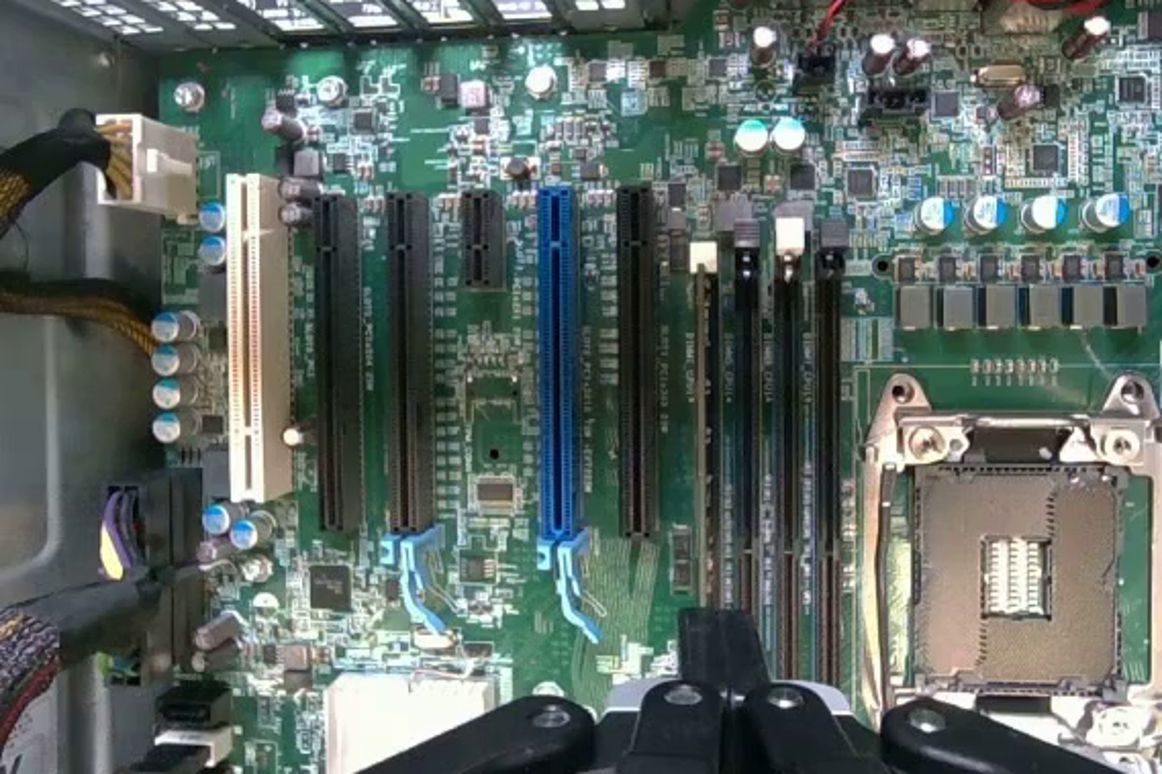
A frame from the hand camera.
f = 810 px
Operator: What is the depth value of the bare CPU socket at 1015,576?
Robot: 204 mm.
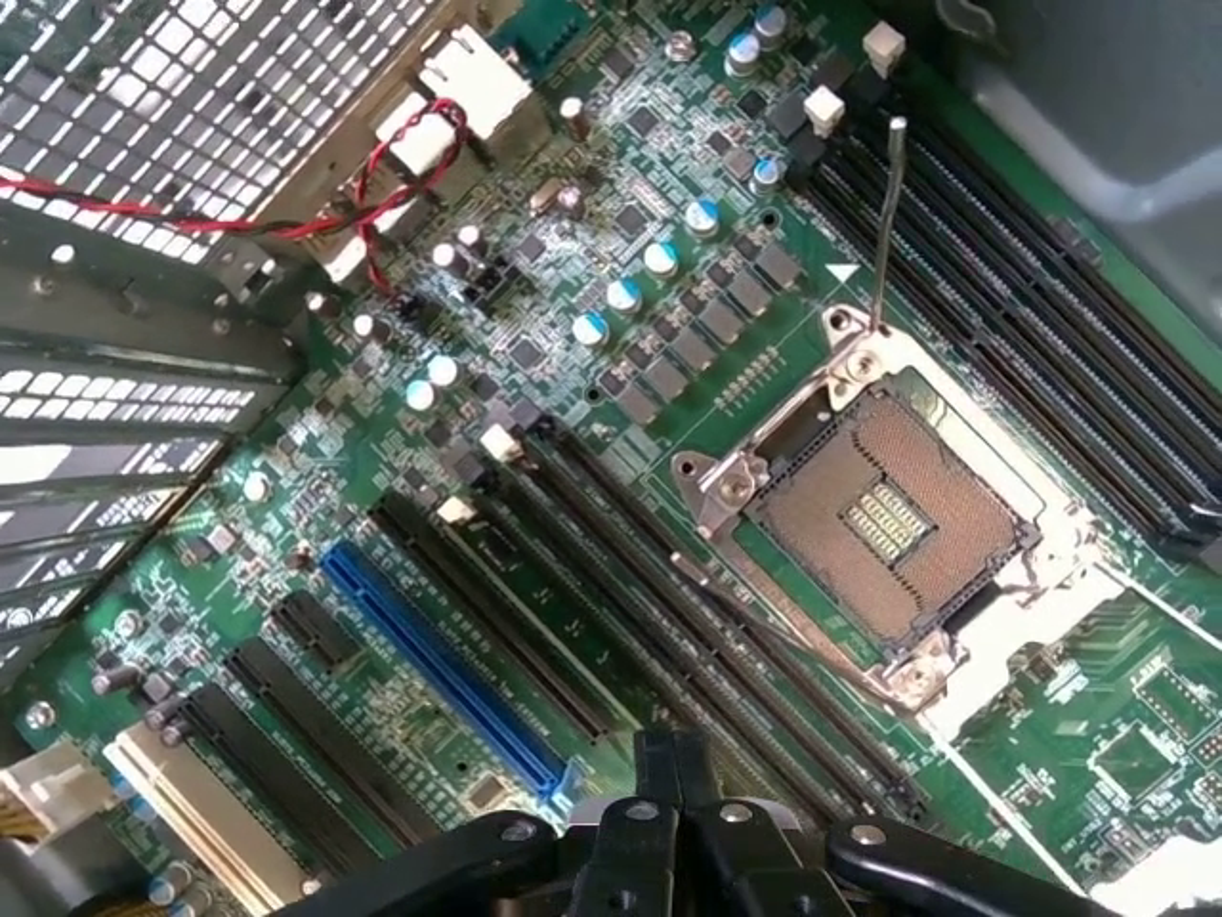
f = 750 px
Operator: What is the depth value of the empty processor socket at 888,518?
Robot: 202 mm.
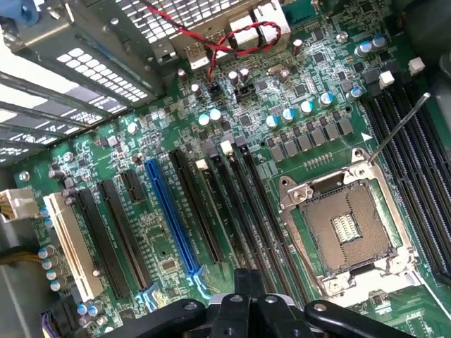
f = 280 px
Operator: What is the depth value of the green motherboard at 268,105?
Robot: 207 mm.
